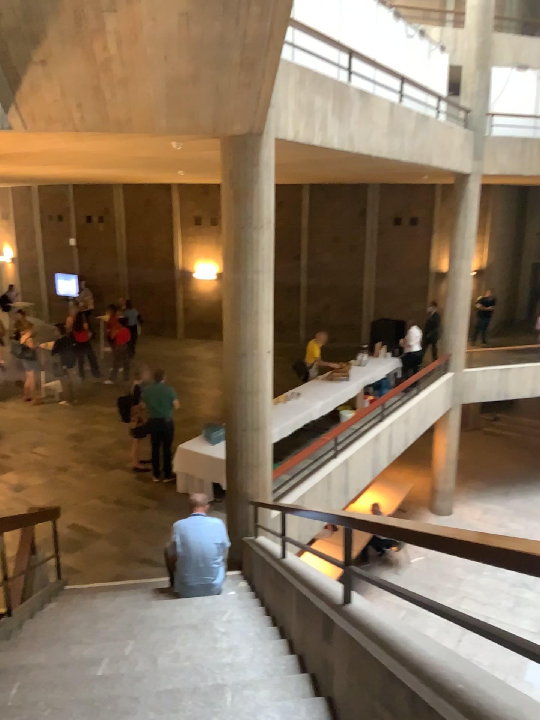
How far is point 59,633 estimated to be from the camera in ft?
13.7

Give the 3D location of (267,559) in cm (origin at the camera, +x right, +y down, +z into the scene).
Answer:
(-1, 154, 448)

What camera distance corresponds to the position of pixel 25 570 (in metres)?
4.80

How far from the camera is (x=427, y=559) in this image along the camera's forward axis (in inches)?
92.9

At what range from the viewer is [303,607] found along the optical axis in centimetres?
328

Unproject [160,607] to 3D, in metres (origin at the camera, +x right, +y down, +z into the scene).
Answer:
(-0.85, 2.01, 4.75)

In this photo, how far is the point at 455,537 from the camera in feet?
5.05

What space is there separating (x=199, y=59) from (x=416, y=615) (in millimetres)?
4052

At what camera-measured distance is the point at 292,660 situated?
336 cm

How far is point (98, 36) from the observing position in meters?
4.32

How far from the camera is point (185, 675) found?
10.5ft

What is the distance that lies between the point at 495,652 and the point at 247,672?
180cm

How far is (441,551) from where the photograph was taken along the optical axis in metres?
1.60

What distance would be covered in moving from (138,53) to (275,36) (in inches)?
40.6

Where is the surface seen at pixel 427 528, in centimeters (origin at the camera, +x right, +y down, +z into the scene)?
(46, 51, 173)
